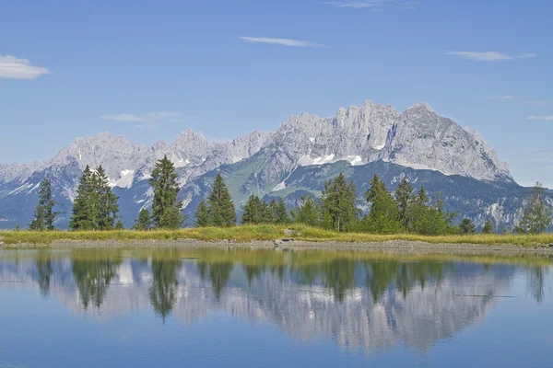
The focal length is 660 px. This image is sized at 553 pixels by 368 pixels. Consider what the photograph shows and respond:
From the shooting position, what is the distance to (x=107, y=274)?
5806cm

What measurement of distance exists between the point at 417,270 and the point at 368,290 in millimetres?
14837

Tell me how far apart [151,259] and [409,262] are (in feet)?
91.6

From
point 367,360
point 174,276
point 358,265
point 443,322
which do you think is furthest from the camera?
point 358,265

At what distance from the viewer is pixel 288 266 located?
66.6 meters

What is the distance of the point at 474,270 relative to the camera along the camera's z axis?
212 ft

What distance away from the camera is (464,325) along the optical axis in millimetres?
38281

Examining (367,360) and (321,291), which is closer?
(367,360)

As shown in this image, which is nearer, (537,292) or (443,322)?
(443,322)

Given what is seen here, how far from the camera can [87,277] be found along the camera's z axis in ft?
184

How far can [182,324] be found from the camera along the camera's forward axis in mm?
37750

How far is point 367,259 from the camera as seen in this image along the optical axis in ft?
245

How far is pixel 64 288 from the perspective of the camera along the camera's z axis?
165 feet

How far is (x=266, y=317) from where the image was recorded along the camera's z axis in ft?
131

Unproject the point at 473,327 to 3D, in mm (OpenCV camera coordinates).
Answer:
(11132, 8160, 37531)

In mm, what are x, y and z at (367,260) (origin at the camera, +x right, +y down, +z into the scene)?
(10041, 8512, 73375)

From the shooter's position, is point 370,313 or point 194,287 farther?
point 194,287

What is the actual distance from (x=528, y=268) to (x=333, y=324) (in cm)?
3746

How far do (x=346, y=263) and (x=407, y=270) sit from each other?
25.8 feet

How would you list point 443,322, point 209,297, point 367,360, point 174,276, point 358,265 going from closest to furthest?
point 367,360 < point 443,322 < point 209,297 < point 174,276 < point 358,265

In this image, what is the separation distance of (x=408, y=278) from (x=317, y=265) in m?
12.1

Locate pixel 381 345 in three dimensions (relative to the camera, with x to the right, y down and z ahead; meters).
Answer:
(5.22, 8.07, 33.09)

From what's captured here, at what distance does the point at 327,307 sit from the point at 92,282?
67.6ft
